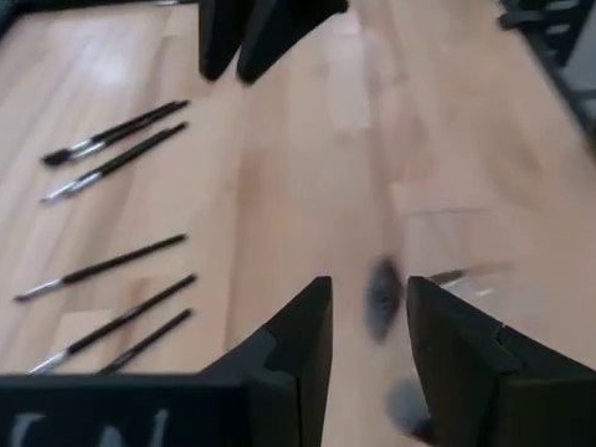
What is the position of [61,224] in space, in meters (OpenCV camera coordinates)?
(-0.222, 0.001, 0.398)

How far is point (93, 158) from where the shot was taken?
0.45 metres

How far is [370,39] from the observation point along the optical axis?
20.73 inches

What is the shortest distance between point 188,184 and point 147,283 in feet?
0.36

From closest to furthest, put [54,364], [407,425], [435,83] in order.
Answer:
1. [407,425]
2. [54,364]
3. [435,83]

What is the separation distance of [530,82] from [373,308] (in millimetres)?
334

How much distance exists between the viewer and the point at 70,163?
0.45 m

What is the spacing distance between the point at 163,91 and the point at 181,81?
2.7 cm

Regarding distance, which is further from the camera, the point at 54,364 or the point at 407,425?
the point at 54,364

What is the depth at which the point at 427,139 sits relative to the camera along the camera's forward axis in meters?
0.40

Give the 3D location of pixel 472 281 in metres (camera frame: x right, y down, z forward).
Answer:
(0.136, 0.045, 0.302)

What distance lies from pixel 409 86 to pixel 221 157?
228 millimetres

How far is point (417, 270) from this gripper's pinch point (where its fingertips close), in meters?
0.22

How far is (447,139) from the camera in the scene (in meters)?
0.40

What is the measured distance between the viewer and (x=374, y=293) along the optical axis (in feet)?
1.01

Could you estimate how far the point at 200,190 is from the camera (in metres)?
0.40

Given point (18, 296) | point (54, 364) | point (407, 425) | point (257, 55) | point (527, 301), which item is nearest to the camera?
point (257, 55)

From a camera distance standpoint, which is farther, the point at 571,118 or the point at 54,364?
the point at 571,118

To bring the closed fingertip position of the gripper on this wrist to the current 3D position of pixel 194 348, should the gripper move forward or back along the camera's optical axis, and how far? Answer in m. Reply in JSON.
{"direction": "forward", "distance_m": 0.195}

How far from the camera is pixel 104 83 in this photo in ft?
1.77

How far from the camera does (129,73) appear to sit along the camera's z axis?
547 mm

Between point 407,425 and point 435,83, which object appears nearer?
point 407,425

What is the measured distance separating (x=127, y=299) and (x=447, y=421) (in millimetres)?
310

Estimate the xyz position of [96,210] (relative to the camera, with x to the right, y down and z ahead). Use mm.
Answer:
(-192, -12, 402)

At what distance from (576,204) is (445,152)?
0.13 meters

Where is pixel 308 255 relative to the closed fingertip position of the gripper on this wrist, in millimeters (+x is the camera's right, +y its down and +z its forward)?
(-11, 6, 230)

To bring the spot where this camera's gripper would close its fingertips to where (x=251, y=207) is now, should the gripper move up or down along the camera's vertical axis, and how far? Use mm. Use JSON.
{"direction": "up", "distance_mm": 34}
